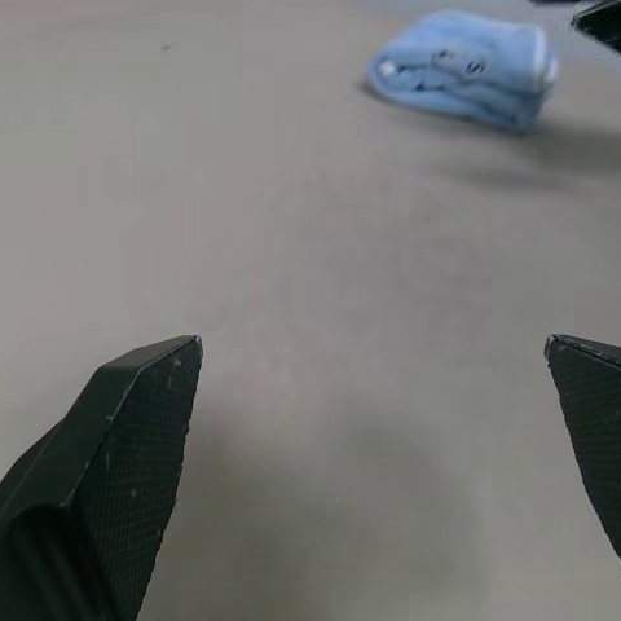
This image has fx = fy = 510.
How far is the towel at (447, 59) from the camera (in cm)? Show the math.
Real span ≈ 13.0 cm
Endpoints: (387, 45), (554, 86)
Apparent span = sqrt((554 - 387)^2 + (86 - 45)^2) = 172 px
Distance = focal length * real span / apparent span = 510 * 13.0 / 172 = 38.5 cm
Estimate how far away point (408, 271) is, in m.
0.251
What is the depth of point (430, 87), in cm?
39.3
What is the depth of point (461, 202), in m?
0.305
